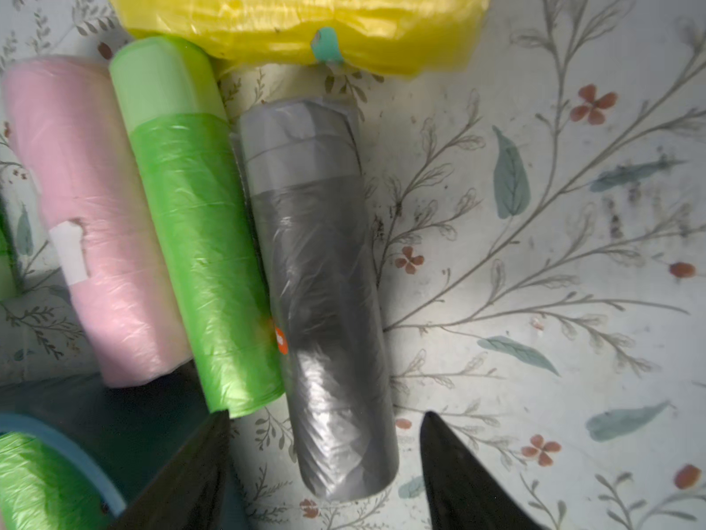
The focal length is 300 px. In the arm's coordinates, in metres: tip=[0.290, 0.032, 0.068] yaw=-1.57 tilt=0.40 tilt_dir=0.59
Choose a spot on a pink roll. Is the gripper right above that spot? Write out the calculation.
Pink roll: at (67, 137)
Where the gripper would land: (341, 394)
Offset right in the image ≈ -0.110 m
Offset up in the image ≈ 0.091 m
Image right, in the arm's axes = (cos(yaw), sin(yaw)) = (cos(-1.57), sin(-1.57)) = (0.001, -1.000)
Image up, in the arm's axes = (-sin(yaw), cos(yaw)) = (1.000, 0.001)
Move = offset right × image right + offset up × image up = -0.110 × (0.001, -1.000) + 0.091 × (1.000, 0.001) = (0.091, 0.110) m
Target = tip + move = (0.290, 0.032) + (0.091, 0.110) = (0.381, 0.142) m
Length of the move = √(0.091² + 0.110²) = 0.143 m
Lined up (within 0.02 m)? 0.143 ≥ 0.02, so no
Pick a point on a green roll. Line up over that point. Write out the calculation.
Green roll: at (167, 94)
Where the gripper would land: (341, 394)
Offset right in the image ≈ -0.069 m
Offset up in the image ≈ 0.106 m
Image right, in the arm's axes = (cos(yaw), sin(yaw)) = (cos(-1.57), sin(-1.57)) = (0.001, -1.000)
Image up, in the arm's axes = (-sin(yaw), cos(yaw)) = (1.000, 0.001)
Move = offset right × image right + offset up × image up = -0.069 × (0.001, -1.000) + 0.106 × (1.000, 0.001) = (0.106, 0.069) m
Target = tip + move = (0.290, 0.032) + (0.106, 0.069) = (0.396, 0.101) m
Length of the move = √(0.106² + 0.069²) = 0.126 m
Lined up already (within 0.02 m)? 0.126 ≥ 0.02, so no
